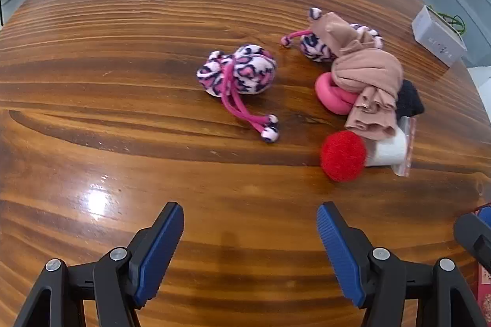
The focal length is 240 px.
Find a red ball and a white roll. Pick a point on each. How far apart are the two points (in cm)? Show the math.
Red ball: at (343, 152), depth: about 17.5 cm
White roll: at (387, 152), depth: about 18.8 cm
Gap in the image plane: about 4.8 cm
Depth gap = 18.8 - 17.5 = 1.3 cm
Distance = sqrt(gap in the image plane^2 + depth gap^2) = sqrt(4.8^2 + 1.3^2) = 5.0 cm
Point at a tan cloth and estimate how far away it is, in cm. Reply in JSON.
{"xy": [369, 72], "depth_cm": 17.6}
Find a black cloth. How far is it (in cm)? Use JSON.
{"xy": [409, 102], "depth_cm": 20.1}
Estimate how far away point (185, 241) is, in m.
0.162
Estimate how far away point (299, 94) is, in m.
0.236
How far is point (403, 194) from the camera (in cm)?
20.9
